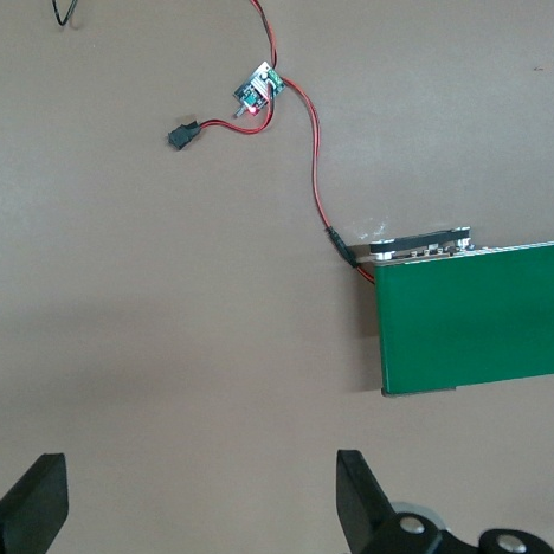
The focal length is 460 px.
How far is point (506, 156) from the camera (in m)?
0.54
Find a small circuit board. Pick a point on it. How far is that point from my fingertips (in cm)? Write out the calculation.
Where the fingertips would meet: pixel (204, 462), depth ≈ 16.4 cm
Small circuit board: pixel (265, 83), depth ≈ 52.0 cm
Forward = object depth − fingertip depth = 52.0 − 16.4 = 35.6 cm
Right of the fingertips ≈ 4.7 cm
Down from the fingertips ≈ -29.7 cm
Distance = √(forward² + right² + down²) = √(35.6² + 4.7² + (-29.7)²) = 46.6 cm
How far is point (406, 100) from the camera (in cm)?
53.3
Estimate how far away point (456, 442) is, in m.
0.61
